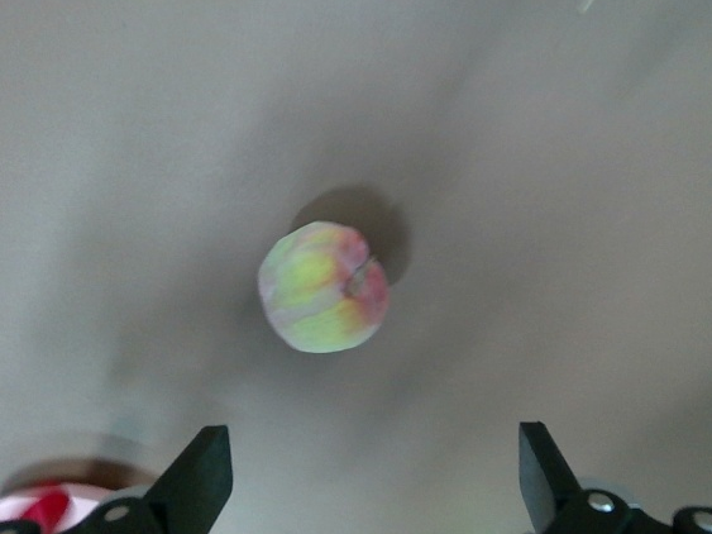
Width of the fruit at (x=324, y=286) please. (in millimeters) 72 mm
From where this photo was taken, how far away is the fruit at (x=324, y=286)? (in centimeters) 25.7 cm
